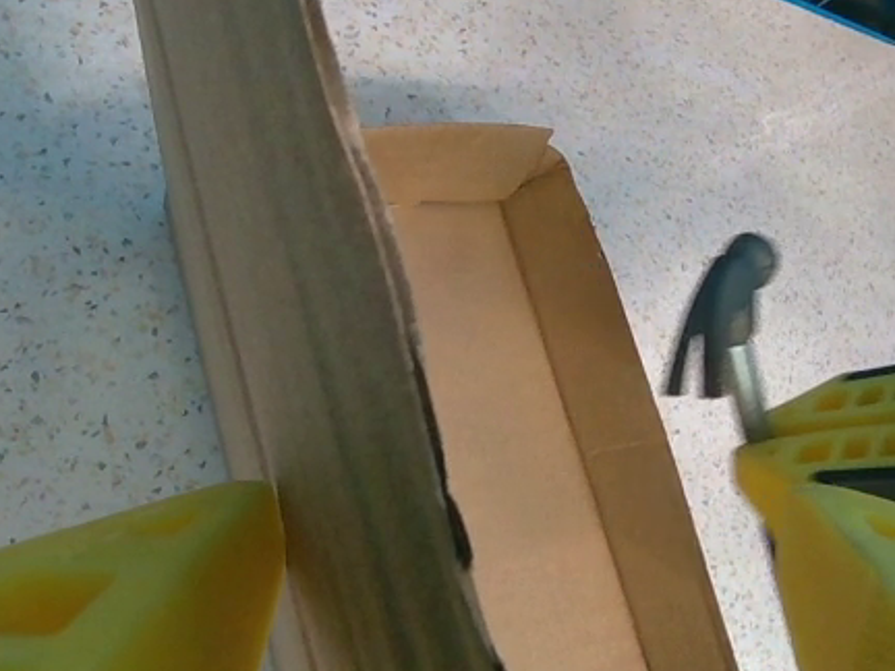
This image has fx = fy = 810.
finger alignment to the plain brown cardboard box near (x=597, y=614): 31 mm to the right / 242 mm down
